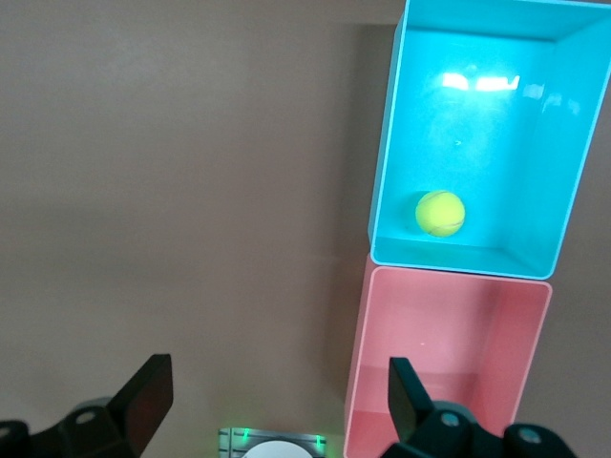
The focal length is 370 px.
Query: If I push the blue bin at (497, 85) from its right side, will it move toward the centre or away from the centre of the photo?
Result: Toward the centre
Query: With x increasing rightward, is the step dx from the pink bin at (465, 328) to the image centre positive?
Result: No
